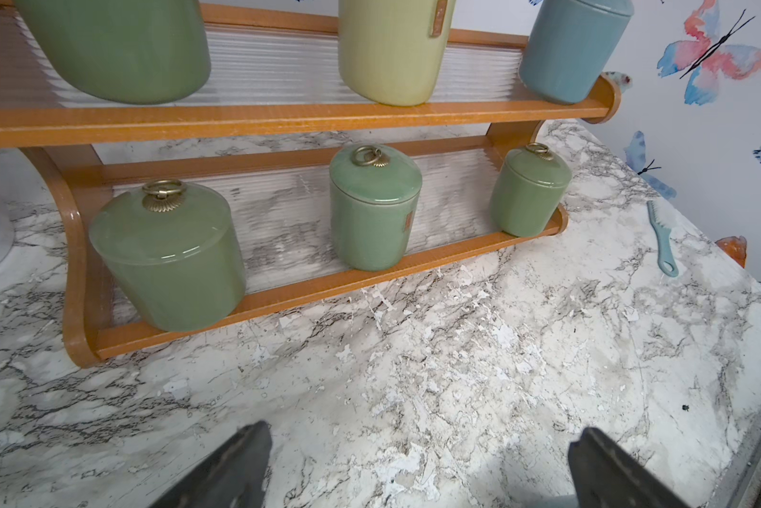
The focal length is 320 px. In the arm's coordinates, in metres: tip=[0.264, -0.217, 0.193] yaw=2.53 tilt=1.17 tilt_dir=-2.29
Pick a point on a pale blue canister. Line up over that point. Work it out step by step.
Pale blue canister: at (586, 9)
Going straight down, the gripper lands at: (354, 496)
Offset right in the picture: about 0.126 m
Offset up in the picture: about 0.286 m
Picture right, in the arm's axes = (cos(yaw), sin(yaw)) = (cos(2.53), sin(2.53)) = (-0.819, 0.574)
Picture up, in the arm's axes = (-sin(yaw), cos(yaw)) = (-0.574, -0.819)
Move = offset right * picture right + offset up * picture up = 0.126 * (-0.819, 0.574) + 0.286 * (-0.574, -0.819) = (-0.267, -0.162) m
Goal = tip + move = (0.264, -0.217) + (-0.267, -0.162) = (-0.003, -0.379) m
Length of the move = sqrt((-0.267)^2 + (-0.162)^2) = 0.312 m
Lined up before the move (within 0.02 m)? 0.312 >= 0.02, so no
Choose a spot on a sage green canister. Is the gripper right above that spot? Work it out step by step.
Sage green canister: at (163, 238)
Going straight down, the gripper lands at: (354, 496)
Offset right in the picture: about -0.139 m
Offset up in the picture: about 0.110 m
Picture right, in the arm's axes = (cos(yaw), sin(yaw)) = (cos(2.53), sin(2.53)) = (-0.819, 0.574)
Picture up, in the arm's axes = (-sin(yaw), cos(yaw)) = (-0.574, -0.819)
Move = offset right * picture right + offset up * picture up = -0.139 * (-0.819, 0.574) + 0.110 * (-0.574, -0.819) = (0.051, -0.170) m
Goal = tip + move = (0.264, -0.217) + (0.051, -0.170) = (0.315, -0.387) m
Length of the move = sqrt(0.051^2 + (-0.170)^2) = 0.177 m
Lined up (within 0.02 m)? 0.177 >= 0.02, so no
